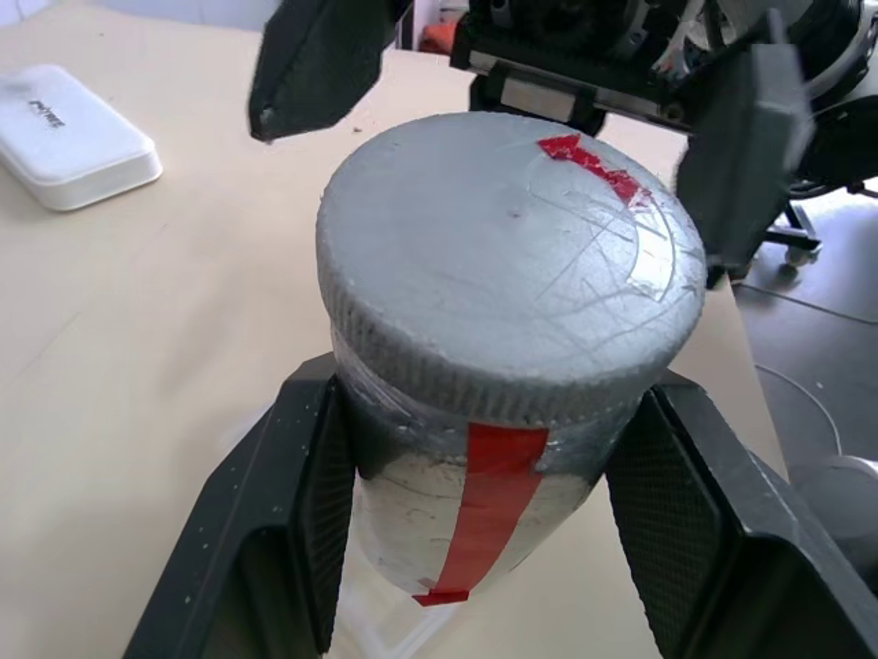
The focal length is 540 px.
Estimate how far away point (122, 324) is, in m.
0.285
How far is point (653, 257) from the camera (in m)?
0.065
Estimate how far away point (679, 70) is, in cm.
12.3
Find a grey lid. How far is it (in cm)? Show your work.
Position in the image: (491, 278)
Edge pixels: (317, 239), (703, 300)
Size in the image = √((703 − 317)² + (300 − 239)²) = 391 px
Actual size ≈ 4.6 cm
Depth = focal length × actual size / size in the image = 540 × 4.6 / 391 = 6.4 cm
